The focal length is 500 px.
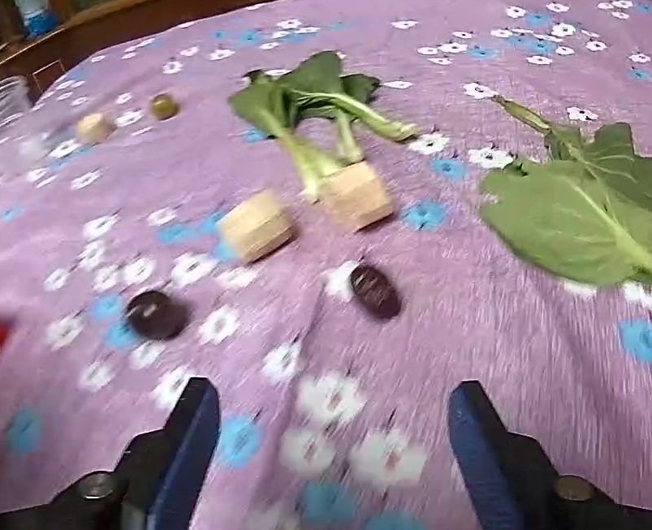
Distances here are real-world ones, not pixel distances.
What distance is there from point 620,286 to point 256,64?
40.5cm

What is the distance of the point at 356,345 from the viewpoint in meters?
0.213

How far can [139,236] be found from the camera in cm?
30.2

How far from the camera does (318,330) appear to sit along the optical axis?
222mm

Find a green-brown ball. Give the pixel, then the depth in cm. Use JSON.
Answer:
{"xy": [162, 105], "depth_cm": 42.1}

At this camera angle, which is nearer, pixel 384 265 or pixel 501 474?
pixel 501 474

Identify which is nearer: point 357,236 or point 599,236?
point 599,236

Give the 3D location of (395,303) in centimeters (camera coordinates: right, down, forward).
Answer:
(3.0, 1.7, 21.5)

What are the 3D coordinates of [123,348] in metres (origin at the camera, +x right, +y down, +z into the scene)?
(-0.103, 0.043, 0.238)

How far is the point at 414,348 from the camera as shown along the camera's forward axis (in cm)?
20.5

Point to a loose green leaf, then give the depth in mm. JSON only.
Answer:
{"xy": [599, 207], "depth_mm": 218}

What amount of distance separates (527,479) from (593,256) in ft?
0.536

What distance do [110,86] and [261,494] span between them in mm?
526

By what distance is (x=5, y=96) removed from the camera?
388 millimetres

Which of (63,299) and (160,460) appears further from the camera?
(63,299)

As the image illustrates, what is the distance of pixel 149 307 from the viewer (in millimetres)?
229

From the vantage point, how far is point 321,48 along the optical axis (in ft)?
1.553

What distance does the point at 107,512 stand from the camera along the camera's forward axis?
0.071 m

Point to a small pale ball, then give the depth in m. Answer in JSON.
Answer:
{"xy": [93, 127], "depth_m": 0.421}

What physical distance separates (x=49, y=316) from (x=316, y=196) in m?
0.178
